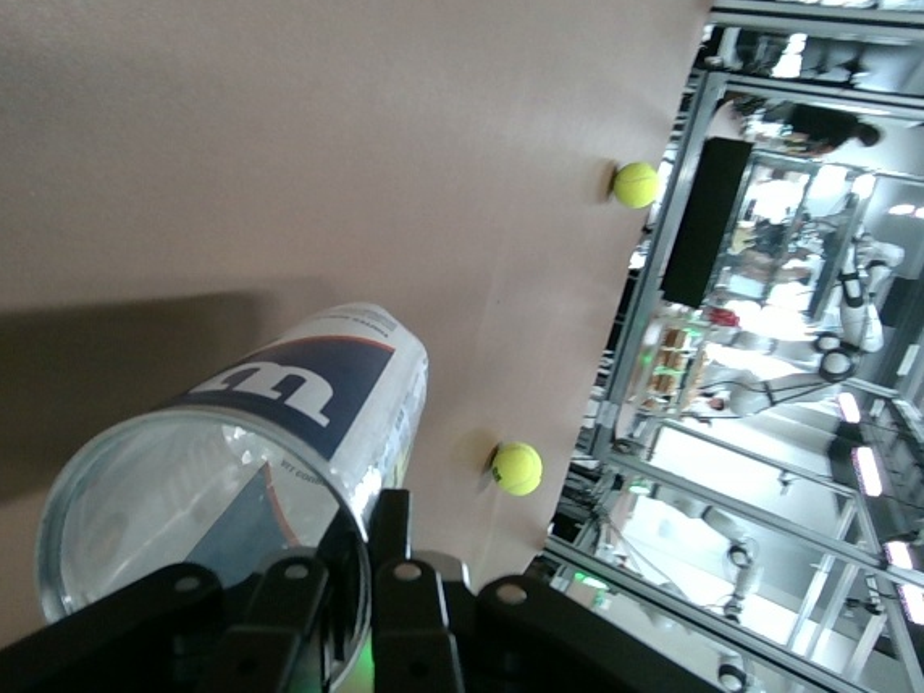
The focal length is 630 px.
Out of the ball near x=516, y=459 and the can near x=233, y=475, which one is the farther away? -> ball
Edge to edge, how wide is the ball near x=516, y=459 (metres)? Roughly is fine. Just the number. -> 0.06
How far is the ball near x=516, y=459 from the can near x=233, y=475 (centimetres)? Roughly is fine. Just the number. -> 66
